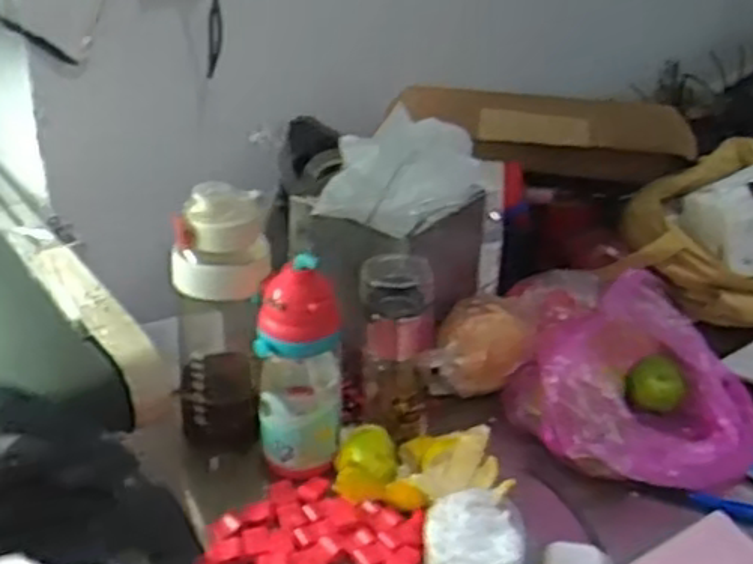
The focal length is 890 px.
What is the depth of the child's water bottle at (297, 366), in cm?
81.5
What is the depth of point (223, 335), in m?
0.798
